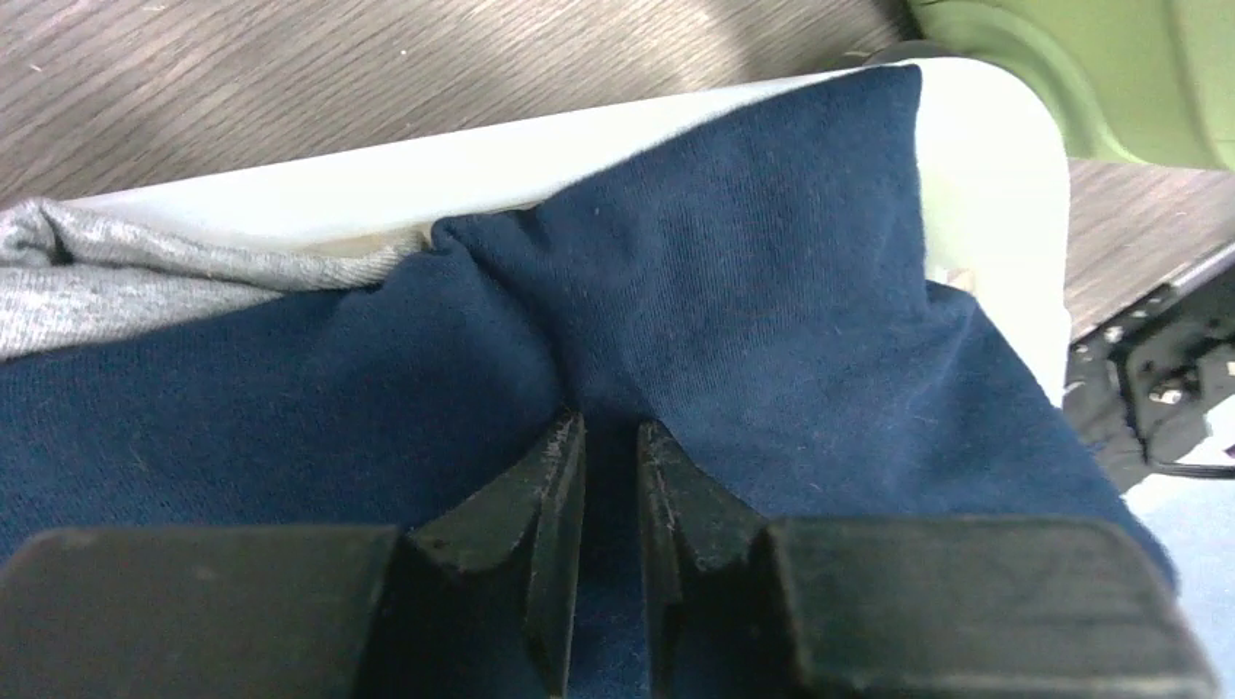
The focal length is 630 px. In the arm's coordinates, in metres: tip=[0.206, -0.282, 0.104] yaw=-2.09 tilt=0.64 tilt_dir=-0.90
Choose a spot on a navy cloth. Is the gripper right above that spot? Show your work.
Navy cloth: at (705, 297)
Spot straight below the gripper: (606, 428)
Offset right in the picture ≈ 0.018 m
Offset up in the picture ≈ 0.032 m
Picture right, in the arm's axes = (cos(yaw), sin(yaw)) = (cos(-2.09), sin(-2.09)) = (-0.496, -0.868)
Picture up, in the arm's axes = (-sin(yaw), cos(yaw)) = (0.868, -0.496)
Move = offset right × picture right + offset up × picture up = 0.018 × (-0.496, -0.868) + 0.032 × (0.868, -0.496) = (0.019, -0.031) m
New position = tip + move = (0.206, -0.282) + (0.019, -0.031) = (0.225, -0.313) m
Length of the move = √(0.019² + (-0.031)²) = 0.036 m
Lined up (within 0.02 m)? 0.036 ≥ 0.02, so no
